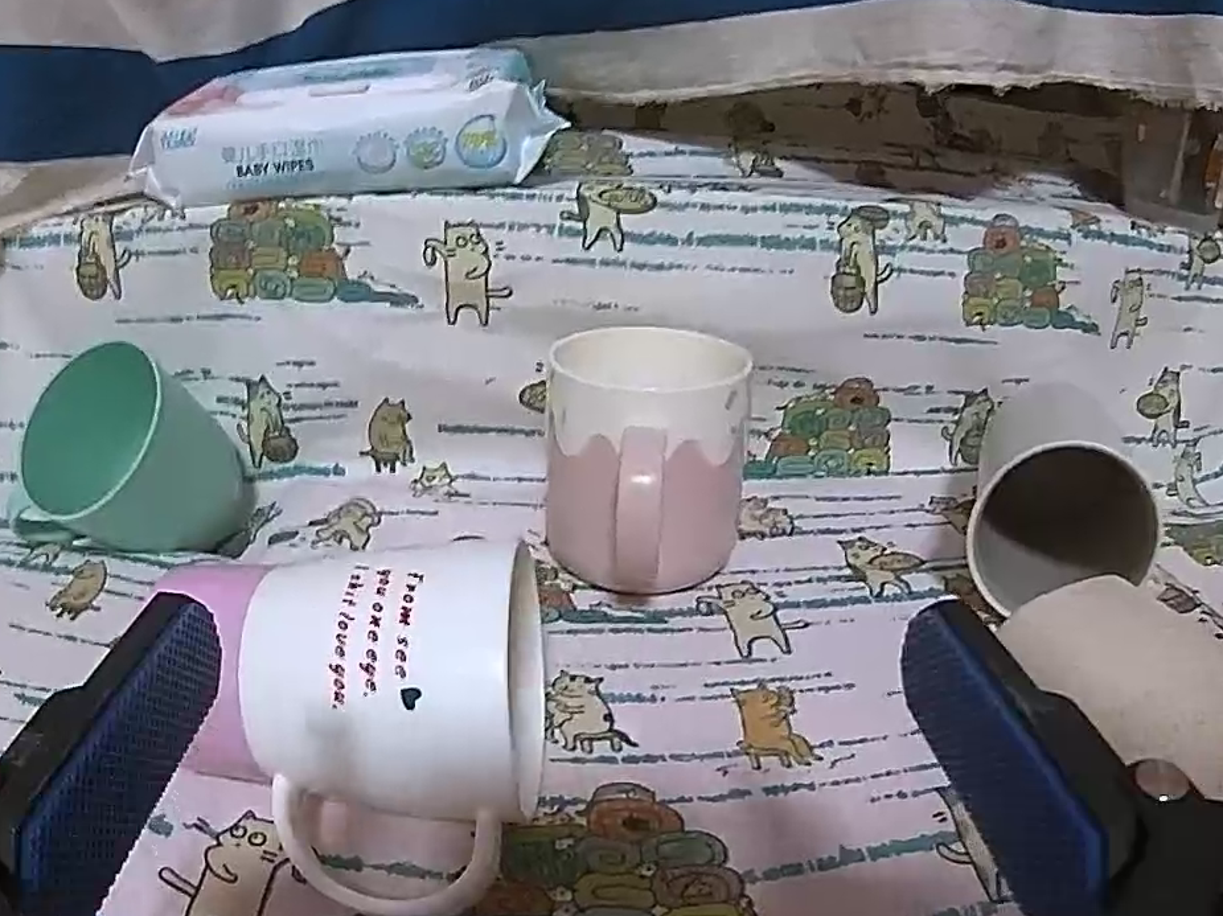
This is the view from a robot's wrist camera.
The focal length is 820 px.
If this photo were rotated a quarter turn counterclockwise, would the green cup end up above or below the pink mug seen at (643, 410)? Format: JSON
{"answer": "below"}
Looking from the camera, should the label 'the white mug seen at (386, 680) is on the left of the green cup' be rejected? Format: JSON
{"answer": "yes"}
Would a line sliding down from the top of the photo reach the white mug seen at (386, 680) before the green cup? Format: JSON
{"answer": "no"}
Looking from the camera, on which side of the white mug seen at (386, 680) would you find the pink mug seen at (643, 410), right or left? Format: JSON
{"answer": "right"}
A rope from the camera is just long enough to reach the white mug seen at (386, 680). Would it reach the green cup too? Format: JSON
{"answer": "no"}
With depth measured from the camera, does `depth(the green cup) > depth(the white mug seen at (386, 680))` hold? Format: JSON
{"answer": "yes"}
